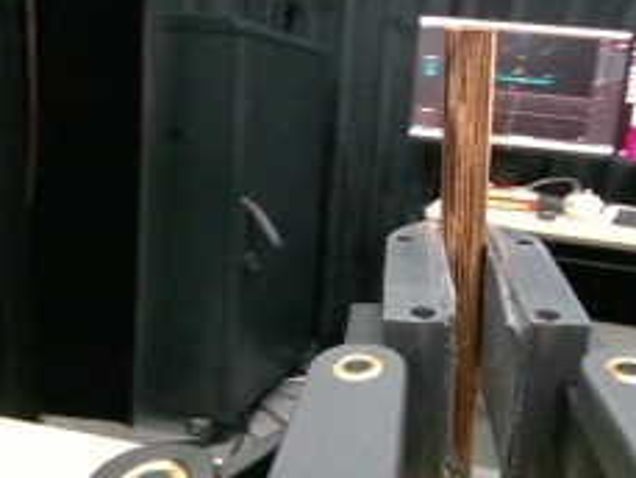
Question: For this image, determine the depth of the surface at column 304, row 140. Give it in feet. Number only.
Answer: 6.2

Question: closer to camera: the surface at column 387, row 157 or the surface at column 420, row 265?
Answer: surface at column 420, row 265

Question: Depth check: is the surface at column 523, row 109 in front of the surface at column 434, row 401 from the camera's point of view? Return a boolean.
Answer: False

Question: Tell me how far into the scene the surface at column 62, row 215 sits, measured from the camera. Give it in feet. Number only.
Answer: 4.9

